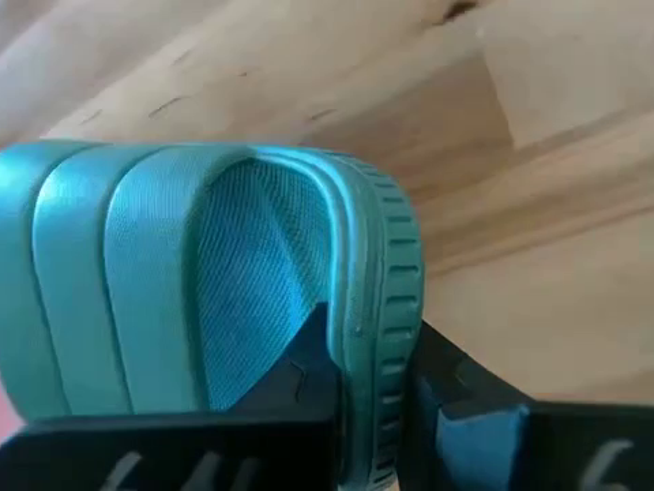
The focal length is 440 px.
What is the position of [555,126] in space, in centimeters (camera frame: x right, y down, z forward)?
(6.9, -3.6, 13.5)

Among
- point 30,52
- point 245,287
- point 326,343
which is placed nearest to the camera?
point 326,343

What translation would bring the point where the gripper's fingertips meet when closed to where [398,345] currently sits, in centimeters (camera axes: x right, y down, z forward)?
(0.4, -0.1, -3.1)

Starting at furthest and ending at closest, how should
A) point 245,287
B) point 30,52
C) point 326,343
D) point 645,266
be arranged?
point 30,52 > point 645,266 > point 245,287 > point 326,343

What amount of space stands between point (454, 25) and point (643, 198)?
77 millimetres

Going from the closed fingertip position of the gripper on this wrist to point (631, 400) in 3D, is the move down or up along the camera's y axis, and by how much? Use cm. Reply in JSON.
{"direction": "down", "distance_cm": 3.1}

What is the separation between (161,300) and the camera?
109 mm

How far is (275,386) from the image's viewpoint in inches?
2.54

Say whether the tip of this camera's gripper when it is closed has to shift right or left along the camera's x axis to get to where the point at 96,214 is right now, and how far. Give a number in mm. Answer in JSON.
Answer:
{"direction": "left", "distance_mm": 68}

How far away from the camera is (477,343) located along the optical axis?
0.157m

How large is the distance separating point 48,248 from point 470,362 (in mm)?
111

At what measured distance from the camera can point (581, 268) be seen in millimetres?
140

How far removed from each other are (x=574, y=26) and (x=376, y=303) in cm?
10.8

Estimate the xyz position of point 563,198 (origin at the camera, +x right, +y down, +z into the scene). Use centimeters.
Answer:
(7.3, -1.5, 13.8)

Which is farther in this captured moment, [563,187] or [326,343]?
[563,187]

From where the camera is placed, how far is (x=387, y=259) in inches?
3.22

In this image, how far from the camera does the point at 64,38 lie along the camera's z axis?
196 mm

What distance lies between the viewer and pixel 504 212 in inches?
5.71

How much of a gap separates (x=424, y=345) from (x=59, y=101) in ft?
0.687

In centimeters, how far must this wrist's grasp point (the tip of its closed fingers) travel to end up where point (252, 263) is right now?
3.1

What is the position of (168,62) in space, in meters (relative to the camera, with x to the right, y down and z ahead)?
(-0.065, -0.075, 0.180)

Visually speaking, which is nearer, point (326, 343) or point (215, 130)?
point (326, 343)

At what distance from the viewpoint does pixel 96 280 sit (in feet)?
0.376

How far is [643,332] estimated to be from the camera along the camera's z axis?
137 mm

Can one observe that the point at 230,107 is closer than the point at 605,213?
No

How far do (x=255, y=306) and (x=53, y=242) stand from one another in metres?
0.058

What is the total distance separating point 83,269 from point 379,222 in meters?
0.082
